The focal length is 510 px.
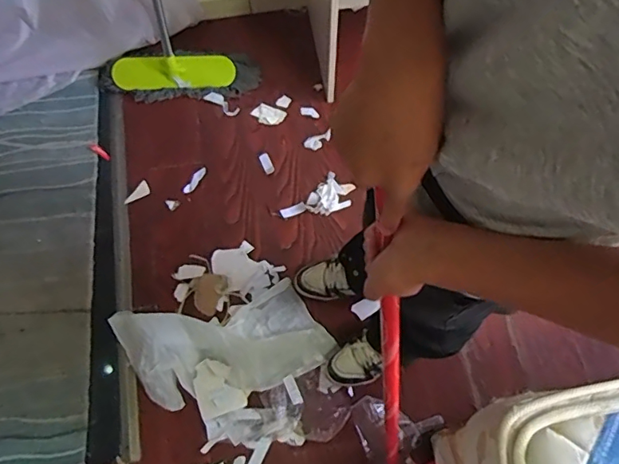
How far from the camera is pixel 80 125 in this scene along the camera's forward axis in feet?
4.96

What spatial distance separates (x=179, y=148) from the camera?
1.48 meters

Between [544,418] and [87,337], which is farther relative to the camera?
[87,337]

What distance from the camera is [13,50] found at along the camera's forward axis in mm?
1558

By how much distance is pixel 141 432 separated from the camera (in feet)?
3.91

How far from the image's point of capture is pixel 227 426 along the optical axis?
1194 millimetres

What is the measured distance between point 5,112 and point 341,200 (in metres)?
1.06

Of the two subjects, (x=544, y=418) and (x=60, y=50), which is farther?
(x=60, y=50)

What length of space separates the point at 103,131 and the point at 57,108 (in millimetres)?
166

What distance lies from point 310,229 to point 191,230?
32.9 centimetres

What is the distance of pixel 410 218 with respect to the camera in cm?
44.4

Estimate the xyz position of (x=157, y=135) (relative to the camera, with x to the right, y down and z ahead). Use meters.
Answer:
(-0.448, -0.285, 1.496)

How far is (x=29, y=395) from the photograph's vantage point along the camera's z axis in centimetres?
122.8

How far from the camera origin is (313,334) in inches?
47.56

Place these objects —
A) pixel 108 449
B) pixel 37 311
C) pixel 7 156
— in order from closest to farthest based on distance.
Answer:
pixel 108 449 → pixel 37 311 → pixel 7 156

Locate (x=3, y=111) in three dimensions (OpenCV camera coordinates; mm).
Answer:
(-929, -367, 1542)

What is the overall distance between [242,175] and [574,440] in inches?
41.35

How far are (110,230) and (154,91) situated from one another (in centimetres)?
45.9

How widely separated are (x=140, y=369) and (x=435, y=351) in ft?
2.23

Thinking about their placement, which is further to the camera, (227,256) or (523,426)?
(227,256)

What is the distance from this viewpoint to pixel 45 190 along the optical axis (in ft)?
4.68

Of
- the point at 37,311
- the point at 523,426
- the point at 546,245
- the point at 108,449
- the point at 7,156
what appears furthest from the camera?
the point at 7,156

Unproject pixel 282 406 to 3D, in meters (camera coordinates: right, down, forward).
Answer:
(-0.063, 0.416, 1.206)
